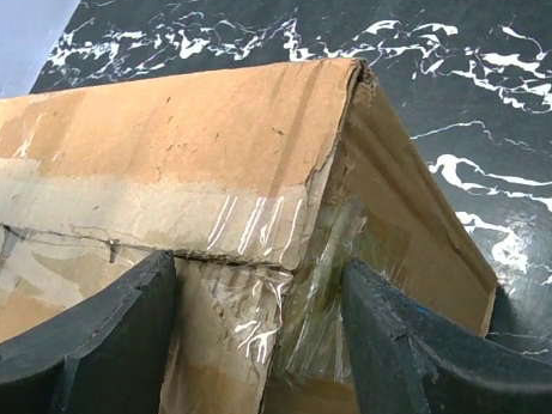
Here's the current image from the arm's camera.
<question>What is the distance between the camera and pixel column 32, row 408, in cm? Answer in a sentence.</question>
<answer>The depth of pixel column 32, row 408 is 5.8 centimetres.</answer>
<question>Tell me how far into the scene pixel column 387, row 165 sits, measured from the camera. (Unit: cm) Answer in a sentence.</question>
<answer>The range from the camera to pixel column 387, row 165 is 15.9 centimetres.</answer>
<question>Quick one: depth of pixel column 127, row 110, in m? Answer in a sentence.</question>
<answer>Relative to the camera, pixel column 127, row 110 sits at a depth of 0.184 metres.</answer>
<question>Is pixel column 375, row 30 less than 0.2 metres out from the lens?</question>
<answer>No.</answer>
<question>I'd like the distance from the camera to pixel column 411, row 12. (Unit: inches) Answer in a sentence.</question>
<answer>Pixel column 411, row 12 lies at roughly 16.7 inches from the camera.</answer>
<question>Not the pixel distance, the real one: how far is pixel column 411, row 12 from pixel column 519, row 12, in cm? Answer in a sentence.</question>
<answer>Pixel column 411, row 12 and pixel column 519, row 12 sit about 8.4 centimetres from each other.</answer>
